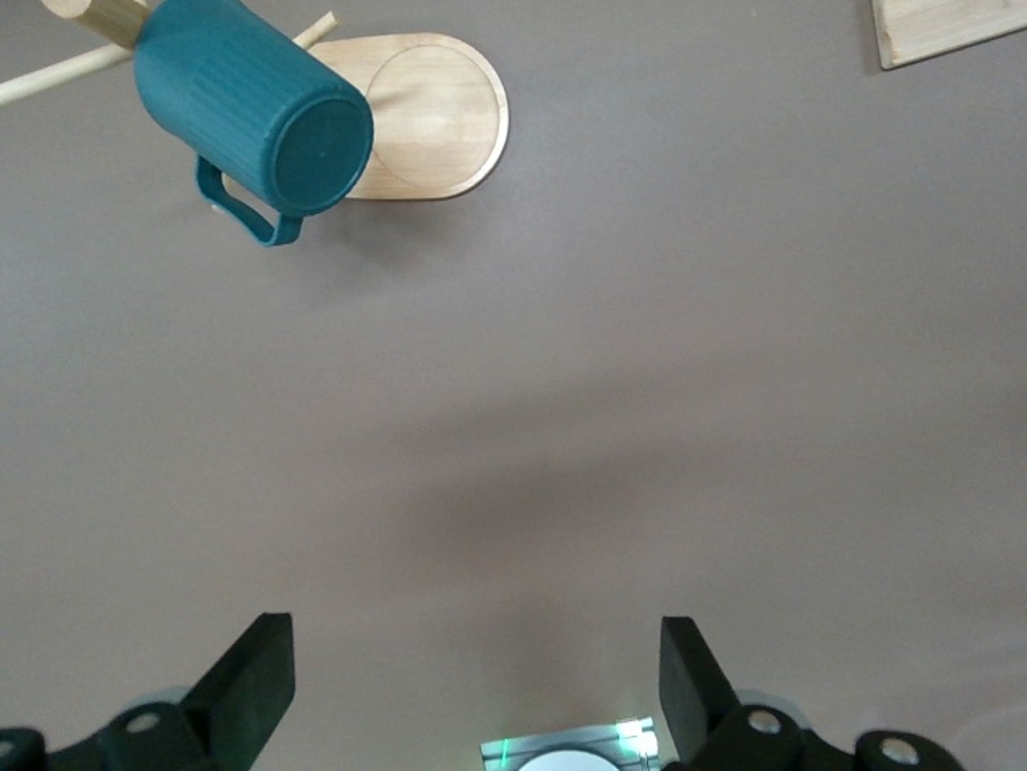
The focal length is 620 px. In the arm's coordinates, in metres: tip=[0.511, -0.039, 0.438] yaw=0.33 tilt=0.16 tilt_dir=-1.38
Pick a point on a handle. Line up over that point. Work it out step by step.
Handle: at (280, 233)
Spot straight below the gripper: (518, 341)
Error right in the picture ≈ -0.130 m
Error up in the picture ≈ 0.103 m
Picture right, in the arm's axes = (cos(yaw), sin(yaw)) = (cos(0.33), sin(0.33)) = (0.946, 0.324)
Picture up, in the arm's axes = (-sin(yaw), cos(yaw)) = (-0.324, 0.946)
Move = error right × picture right + error up × picture up = -0.130 × (0.946, 0.324) + 0.103 × (-0.324, 0.946) = (-0.156, 0.055) m
Target = tip + move = (0.511, -0.039) + (-0.156, 0.055) = (0.355, 0.016) m
Length of the move = √((-0.156)² + 0.055²) = 0.165 m
Lined up before moving (within 0.02 m)? 0.165 ≥ 0.02, so no
